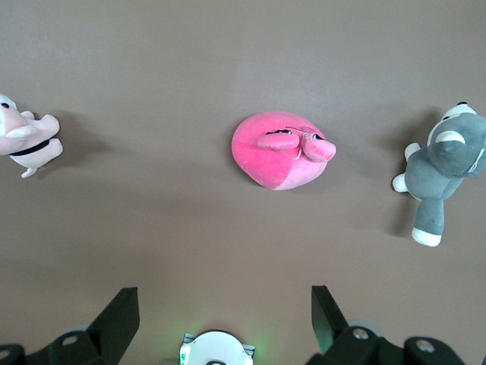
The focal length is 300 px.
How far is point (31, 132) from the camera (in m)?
0.529
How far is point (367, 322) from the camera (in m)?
0.726
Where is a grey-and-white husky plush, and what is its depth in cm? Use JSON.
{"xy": [445, 163], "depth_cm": 52.8}
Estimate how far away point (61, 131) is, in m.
0.640
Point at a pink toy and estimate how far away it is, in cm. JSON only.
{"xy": [279, 150], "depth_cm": 49.1}
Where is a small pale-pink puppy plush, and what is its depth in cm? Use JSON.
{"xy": [26, 141], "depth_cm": 55.1}
